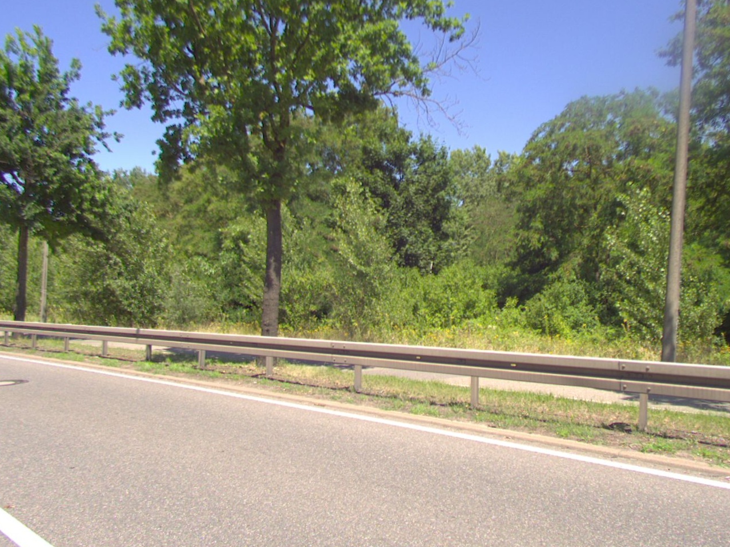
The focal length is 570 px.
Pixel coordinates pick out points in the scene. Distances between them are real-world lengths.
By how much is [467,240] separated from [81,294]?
958 inches

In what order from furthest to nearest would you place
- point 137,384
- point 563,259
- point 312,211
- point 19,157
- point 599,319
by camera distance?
1. point 312,211
2. point 563,259
3. point 599,319
4. point 19,157
5. point 137,384

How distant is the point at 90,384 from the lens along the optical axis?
966 centimetres

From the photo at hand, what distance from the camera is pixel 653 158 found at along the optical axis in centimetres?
1714

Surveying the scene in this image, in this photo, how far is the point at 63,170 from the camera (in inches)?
699

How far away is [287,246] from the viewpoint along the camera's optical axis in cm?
2208

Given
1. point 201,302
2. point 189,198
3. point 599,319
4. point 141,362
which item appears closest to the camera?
point 141,362

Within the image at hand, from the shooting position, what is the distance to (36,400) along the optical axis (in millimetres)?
8279

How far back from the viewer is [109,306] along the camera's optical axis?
2656 centimetres

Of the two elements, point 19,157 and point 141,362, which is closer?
point 141,362

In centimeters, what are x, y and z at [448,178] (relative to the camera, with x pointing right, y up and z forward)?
(452, 491, 3042)

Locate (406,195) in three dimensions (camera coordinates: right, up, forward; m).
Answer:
(2.01, 3.67, 27.64)

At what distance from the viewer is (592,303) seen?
64.9 feet

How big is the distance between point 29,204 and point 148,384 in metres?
10.7

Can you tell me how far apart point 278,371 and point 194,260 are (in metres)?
19.7

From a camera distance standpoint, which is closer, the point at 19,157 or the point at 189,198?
the point at 19,157

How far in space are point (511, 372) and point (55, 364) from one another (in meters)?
10.8

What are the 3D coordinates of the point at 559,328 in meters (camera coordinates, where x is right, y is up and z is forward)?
(5.26, -1.44, 15.18)

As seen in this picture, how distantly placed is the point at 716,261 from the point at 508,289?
32.4ft

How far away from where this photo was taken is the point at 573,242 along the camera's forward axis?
21162 mm

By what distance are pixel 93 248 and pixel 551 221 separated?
19.1 metres

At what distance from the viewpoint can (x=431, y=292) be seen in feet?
69.5

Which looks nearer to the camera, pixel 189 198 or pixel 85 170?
pixel 85 170
